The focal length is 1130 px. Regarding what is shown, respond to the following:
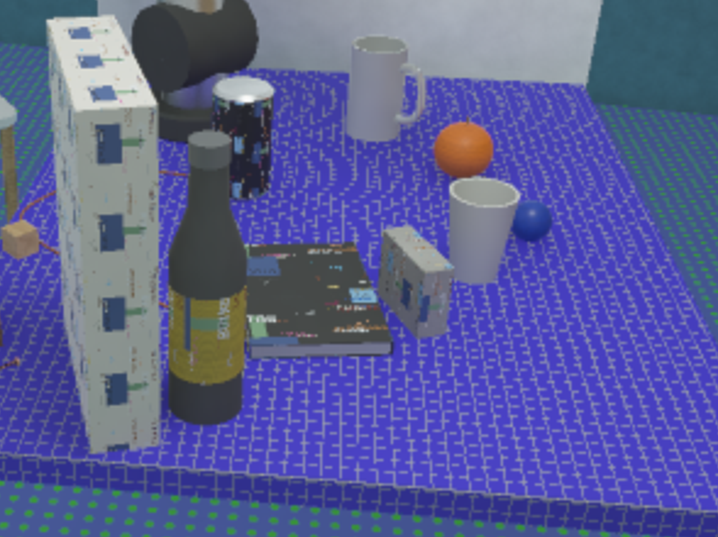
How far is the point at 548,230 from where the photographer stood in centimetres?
118.9

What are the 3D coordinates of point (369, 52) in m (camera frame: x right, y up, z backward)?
(0.012, 0.255, -1.356)

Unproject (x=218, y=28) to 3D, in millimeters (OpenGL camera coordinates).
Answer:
(-165, 284, -1330)

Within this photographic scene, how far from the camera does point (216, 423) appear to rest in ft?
2.907

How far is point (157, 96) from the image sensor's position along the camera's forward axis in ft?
4.596

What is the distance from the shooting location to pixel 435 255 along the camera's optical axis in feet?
3.334

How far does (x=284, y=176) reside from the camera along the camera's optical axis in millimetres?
1301

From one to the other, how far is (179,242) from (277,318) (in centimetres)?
20.3

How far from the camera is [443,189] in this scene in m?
1.302

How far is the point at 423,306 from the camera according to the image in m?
1.005

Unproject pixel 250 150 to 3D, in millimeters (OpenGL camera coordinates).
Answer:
(-115, 126, -1206)

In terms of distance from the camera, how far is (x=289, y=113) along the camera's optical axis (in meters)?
1.473

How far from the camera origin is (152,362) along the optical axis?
817 millimetres
